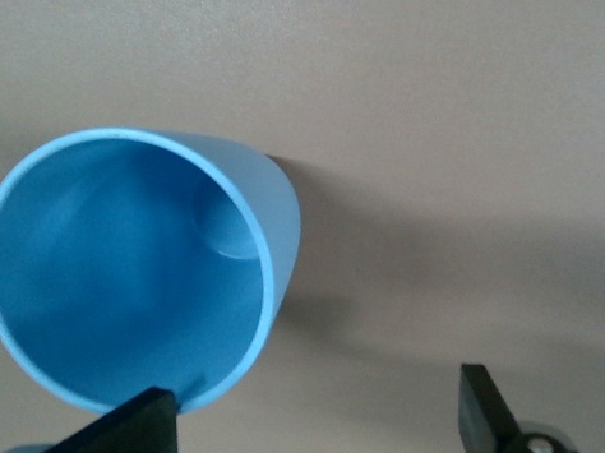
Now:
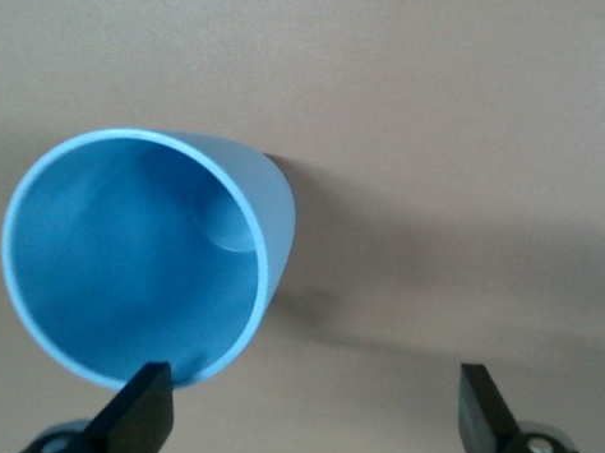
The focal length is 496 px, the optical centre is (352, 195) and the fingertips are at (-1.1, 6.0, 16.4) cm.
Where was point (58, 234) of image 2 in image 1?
[41, 242]
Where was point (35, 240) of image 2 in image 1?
[15, 249]
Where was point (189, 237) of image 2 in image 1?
[188, 245]
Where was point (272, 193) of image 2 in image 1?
[275, 197]
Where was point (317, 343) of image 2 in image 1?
[321, 353]
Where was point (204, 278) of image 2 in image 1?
[203, 286]
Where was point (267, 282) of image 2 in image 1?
[273, 294]
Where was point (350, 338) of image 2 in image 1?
[355, 347]
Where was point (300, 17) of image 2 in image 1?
out of view
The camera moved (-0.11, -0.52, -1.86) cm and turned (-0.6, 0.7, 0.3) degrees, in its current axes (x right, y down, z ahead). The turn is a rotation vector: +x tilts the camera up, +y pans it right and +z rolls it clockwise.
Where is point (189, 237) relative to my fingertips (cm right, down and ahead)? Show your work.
Same point in image 1: (188, 245)
Lens distortion: small
Without the rotation = (188, 245) rotated by (0.6, -0.7, -0.3) degrees = (182, 241)
Shift in x = 182 - 189 = -7 px, too small to triangulate
Depth by eye ≈ 23.2 cm
Right of the camera = (x - centre x) * depth / focal length = (189 - 352) * 23.2 / 496 = -7.6 cm
Down from the camera = (y - centre y) * depth / focal length = (237 - 195) * 23.2 / 496 = 2.0 cm
From the fingertips = (right, down, depth) - fingertips = (-7.6, 2.0, 23.2) - (-1.1, 6.0, 16.4) = (-6.5, -4.0, 6.8) cm
Between the fingers? no
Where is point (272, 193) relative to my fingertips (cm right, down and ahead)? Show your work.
Same point in image 1: (275, 197)
Lens distortion: small
Without the rotation = (275, 197) rotated by (0.6, -0.7, -0.3) degrees = (269, 192)
Shift in x = 269 - 272 = -3 px, too small to triangulate
Depth by eye ≈ 18.7 cm
Right of the camera = (x - centre x) * depth / focal length = (272 - 352) * 18.7 / 496 = -3.0 cm
Down from the camera = (y - centre y) * depth / focal length = (193 - 195) * 18.7 / 496 = -0.1 cm
From the fingertips = (right, down, depth) - fingertips = (-3.0, -0.1, 18.7) - (-1.1, 6.0, 16.4) = (-1.9, -6.1, 2.3) cm
Between the fingers? no
